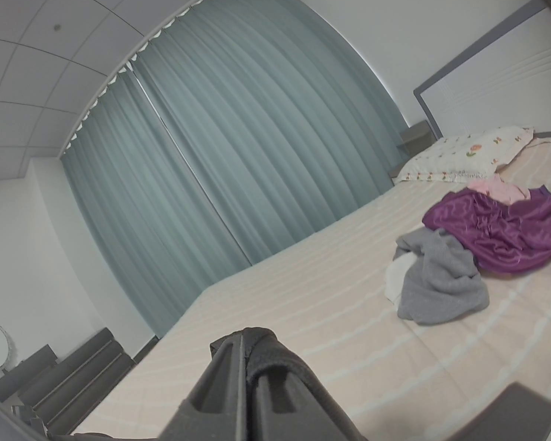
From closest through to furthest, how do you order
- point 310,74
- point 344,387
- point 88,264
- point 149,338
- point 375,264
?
point 344,387
point 375,264
point 310,74
point 88,264
point 149,338

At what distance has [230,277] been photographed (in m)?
1.280

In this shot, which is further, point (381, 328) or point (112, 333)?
point (112, 333)

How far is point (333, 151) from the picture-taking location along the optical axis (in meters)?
1.432

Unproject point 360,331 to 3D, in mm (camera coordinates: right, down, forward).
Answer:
(170, 207, 327)

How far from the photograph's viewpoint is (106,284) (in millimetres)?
1631

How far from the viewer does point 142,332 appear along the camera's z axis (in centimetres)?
175.2

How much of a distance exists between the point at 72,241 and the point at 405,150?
3.429 m

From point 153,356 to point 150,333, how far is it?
5.884 ft

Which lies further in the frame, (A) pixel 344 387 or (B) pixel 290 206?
(B) pixel 290 206

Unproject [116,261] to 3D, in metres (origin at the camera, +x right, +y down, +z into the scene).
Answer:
(-1.861, 0.462, 1.760)

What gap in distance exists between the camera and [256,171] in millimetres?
1495

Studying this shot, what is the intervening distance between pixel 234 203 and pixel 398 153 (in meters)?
1.411

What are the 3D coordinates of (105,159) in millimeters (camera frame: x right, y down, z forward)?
(-1826, -732, 1579)

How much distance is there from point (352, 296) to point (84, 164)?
9.451ft

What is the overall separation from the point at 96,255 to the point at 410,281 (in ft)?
9.040

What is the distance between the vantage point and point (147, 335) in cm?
178.4

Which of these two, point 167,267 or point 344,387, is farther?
point 167,267

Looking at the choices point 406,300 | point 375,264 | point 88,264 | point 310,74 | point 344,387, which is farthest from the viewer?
point 88,264

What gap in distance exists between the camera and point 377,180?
144.1cm

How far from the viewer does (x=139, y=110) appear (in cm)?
146.8

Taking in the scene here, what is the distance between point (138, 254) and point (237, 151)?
1.490 m

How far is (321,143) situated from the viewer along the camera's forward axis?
1429 millimetres
